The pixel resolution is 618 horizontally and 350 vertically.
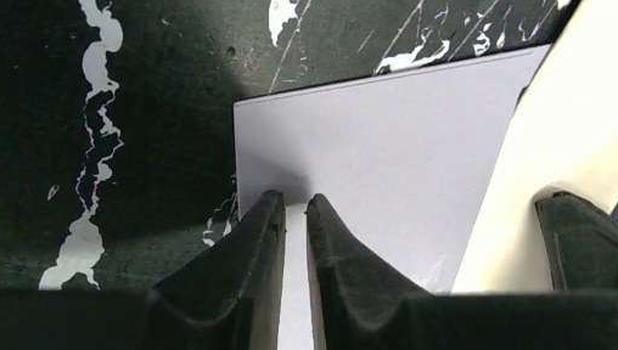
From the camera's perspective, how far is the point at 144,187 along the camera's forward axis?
13.0 cm

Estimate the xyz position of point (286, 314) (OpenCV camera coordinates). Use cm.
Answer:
(-0.8, 5.0, 19.2)

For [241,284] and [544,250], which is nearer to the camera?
[241,284]

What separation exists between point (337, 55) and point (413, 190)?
62mm

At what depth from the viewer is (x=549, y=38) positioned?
16.0cm

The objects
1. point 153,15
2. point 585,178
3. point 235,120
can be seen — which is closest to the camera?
point 153,15

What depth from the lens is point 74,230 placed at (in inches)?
5.06

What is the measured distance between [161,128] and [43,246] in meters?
0.042

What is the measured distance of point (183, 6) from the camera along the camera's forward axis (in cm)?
10.6

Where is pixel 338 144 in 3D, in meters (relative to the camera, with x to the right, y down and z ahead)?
(0.008, -0.009, 0.149)

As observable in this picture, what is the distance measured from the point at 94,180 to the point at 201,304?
0.203ft

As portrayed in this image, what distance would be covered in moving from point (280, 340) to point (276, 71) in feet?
0.378

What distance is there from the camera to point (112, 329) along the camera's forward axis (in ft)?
0.110

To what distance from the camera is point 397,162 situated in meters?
0.163

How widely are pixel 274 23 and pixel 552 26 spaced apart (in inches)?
3.61

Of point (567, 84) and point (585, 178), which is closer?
point (567, 84)

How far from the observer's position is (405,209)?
17.8 cm

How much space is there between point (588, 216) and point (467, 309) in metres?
0.187

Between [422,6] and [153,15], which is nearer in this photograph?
[153,15]

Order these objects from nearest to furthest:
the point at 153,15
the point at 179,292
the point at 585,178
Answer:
the point at 179,292, the point at 153,15, the point at 585,178

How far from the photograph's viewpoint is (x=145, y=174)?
0.419 ft

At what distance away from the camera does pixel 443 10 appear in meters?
0.136

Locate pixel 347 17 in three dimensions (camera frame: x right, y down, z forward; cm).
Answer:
(0.9, -3.8, 12.5)
